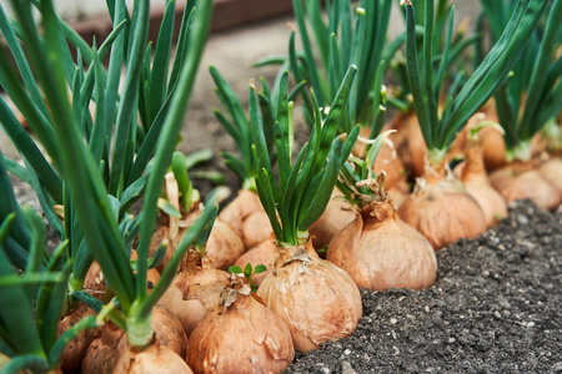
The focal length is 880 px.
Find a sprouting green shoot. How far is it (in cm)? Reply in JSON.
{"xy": [307, 167], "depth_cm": 56.1}
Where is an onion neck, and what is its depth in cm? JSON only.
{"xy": [139, 328], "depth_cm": 49.4}
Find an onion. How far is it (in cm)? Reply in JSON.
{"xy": [311, 297], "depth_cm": 55.3}
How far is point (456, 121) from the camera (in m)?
0.674
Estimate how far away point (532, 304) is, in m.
0.614
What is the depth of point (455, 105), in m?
0.665
